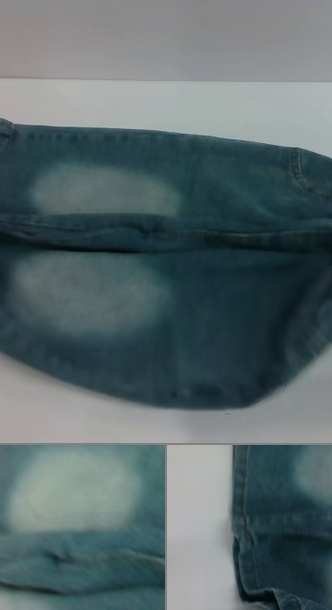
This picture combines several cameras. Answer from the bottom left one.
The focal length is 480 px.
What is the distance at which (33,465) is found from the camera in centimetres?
48.9

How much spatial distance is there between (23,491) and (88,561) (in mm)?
149

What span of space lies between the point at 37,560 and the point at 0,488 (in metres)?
0.138

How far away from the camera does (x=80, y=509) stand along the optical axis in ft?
1.368

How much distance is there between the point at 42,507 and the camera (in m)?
0.456

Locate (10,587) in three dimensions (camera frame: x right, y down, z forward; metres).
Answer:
(-0.060, 0.051, 0.431)

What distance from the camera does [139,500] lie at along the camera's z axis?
0.368m

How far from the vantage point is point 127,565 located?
0.340 metres

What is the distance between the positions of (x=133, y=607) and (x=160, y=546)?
4.5 cm

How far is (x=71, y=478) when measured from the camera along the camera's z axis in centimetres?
44.0

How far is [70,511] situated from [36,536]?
0.120 feet

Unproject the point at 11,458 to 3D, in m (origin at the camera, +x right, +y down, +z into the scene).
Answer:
(-0.075, -0.073, 0.523)

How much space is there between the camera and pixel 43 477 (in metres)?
0.471

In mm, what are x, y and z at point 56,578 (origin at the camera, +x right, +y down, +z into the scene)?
(-20, 40, 389)

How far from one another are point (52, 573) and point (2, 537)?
3.68 inches

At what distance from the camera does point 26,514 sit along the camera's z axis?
1.540 ft

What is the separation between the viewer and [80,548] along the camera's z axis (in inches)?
14.78
